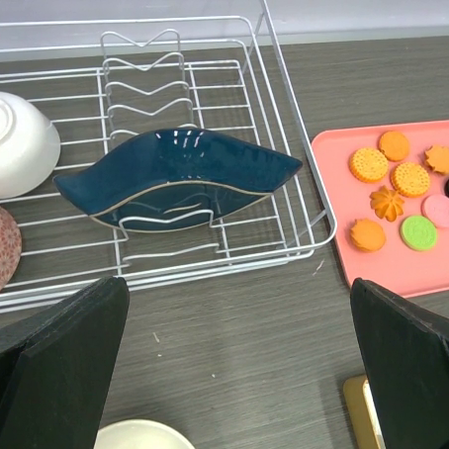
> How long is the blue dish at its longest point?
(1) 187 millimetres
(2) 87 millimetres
(1)
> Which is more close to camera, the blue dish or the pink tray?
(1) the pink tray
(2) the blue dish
(2)
